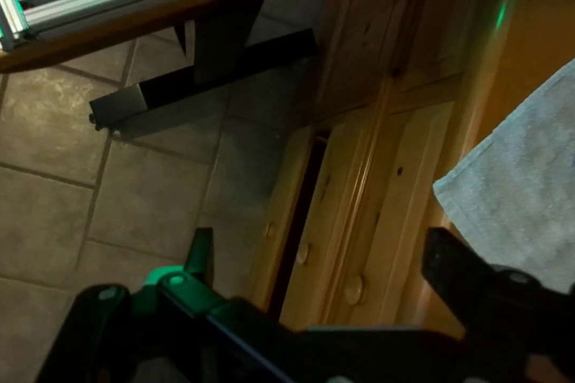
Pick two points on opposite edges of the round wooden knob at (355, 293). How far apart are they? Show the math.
True span ~ 3.9 cm
Edges: (355, 276), (355, 304)
Apparent span = 304 - 276 = 28 px
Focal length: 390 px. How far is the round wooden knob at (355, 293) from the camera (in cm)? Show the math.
Depth = focal length * true span / apparent span = 390 * 3.9 / 28 = 54.3 cm
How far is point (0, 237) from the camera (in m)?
1.099
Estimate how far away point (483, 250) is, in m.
0.354
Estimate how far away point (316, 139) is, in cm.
87.1
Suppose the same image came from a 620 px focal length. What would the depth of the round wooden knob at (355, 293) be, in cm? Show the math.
Depth = focal length * true span / apparent span = 620 * 3.9 / 28 = 86.4 cm
